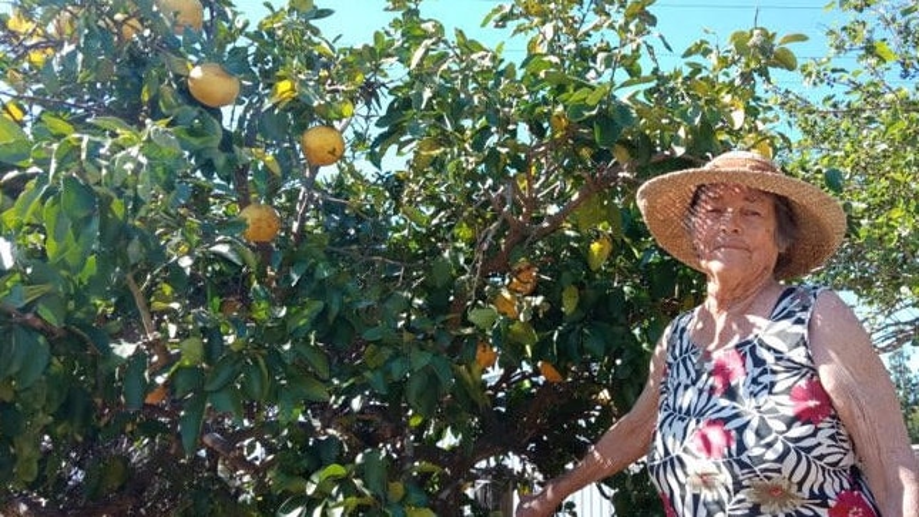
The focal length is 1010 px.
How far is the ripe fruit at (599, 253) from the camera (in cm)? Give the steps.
Opposite edges: (608, 236), (591, 269)
Actual span ≈ 9.9 cm
Span in pixels = sqrt((608 - 591)^2 + (269 - 236)^2) = 37 px
Depth = focal length * actual span / span in pixels = 1010 * 9.9 / 37 = 270.2 cm
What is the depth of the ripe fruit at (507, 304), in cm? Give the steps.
Opposite edges: (507, 291), (508, 317)
Actual span ≈ 6.6 cm
Span in pixels = sqrt((508 - 507)^2 + (317 - 291)^2) = 26 px
Depth = focal length * actual span / span in pixels = 1010 * 6.6 / 26 = 256.4 cm
